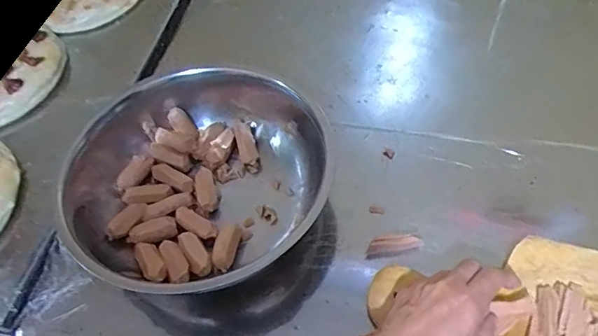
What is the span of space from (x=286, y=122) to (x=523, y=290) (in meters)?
0.290

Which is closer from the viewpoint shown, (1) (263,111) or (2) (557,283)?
(2) (557,283)

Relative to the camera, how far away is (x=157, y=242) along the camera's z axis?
1.540ft

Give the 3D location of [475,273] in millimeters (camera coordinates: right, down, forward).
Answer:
(140, 84, 378)

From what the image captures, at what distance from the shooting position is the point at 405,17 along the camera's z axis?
702 millimetres

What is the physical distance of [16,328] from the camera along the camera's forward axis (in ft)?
1.489

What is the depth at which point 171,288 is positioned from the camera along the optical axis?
378 millimetres

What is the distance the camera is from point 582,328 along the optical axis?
389mm

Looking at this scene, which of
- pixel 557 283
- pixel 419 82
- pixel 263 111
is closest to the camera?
pixel 557 283

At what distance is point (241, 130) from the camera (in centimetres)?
54.6

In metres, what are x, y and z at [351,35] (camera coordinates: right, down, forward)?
(0.089, -0.226, 0.809)

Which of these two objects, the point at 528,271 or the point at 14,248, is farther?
the point at 14,248

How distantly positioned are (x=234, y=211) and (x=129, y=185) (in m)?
0.123

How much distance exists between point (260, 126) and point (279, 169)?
6.3 centimetres

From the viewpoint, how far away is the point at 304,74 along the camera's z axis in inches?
32.48

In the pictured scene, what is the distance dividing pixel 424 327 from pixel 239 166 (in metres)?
0.275

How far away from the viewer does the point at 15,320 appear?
455mm

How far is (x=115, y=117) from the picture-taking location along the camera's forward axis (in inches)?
21.42

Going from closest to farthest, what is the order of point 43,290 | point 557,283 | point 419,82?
1. point 557,283
2. point 43,290
3. point 419,82

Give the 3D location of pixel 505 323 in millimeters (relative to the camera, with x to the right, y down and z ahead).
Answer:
(173, 130, 399)

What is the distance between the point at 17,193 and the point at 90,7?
31.6 centimetres

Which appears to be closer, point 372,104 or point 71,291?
point 71,291

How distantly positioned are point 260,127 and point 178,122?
94 mm
